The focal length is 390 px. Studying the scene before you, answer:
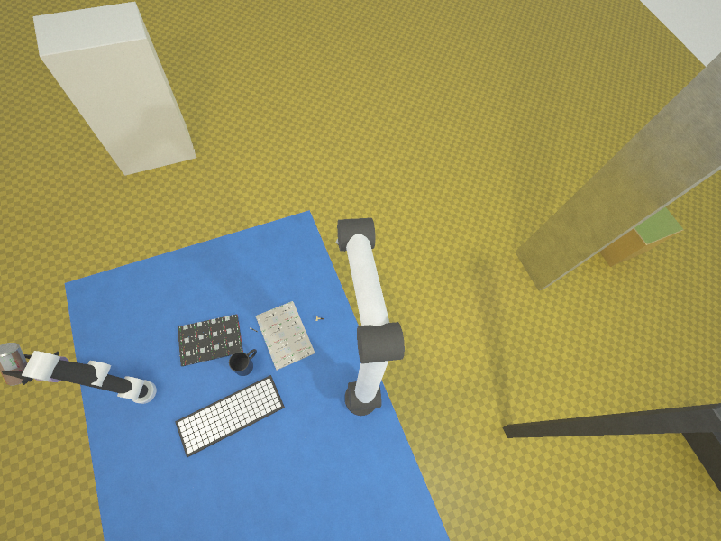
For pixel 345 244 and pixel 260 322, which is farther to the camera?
pixel 260 322

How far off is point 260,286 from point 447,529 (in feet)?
5.037

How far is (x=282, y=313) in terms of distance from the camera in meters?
1.580

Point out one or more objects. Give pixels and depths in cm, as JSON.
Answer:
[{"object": "keyboard", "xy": [229, 416], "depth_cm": 140.5}, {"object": "book", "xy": [285, 334], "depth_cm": 154.6}, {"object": "can", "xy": [12, 362], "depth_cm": 118.8}]

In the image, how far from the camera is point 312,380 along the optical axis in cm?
149.9

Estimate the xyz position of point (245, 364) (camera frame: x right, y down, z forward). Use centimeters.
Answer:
(-43.6, 35.7, 149.4)

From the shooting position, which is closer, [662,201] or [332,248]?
[662,201]

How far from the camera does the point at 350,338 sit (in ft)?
5.181

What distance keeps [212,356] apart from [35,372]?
1.796 feet

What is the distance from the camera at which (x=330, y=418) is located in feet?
4.762

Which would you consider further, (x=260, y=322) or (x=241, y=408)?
(x=260, y=322)

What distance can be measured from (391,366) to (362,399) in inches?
38.60

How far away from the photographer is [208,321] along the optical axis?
1.537 m

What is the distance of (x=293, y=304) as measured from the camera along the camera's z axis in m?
1.599

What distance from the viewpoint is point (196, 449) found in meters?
1.353

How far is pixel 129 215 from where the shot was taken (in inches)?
97.93

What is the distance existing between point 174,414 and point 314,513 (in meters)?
0.600

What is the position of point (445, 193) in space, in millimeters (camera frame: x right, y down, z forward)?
(606, -548, 2805)
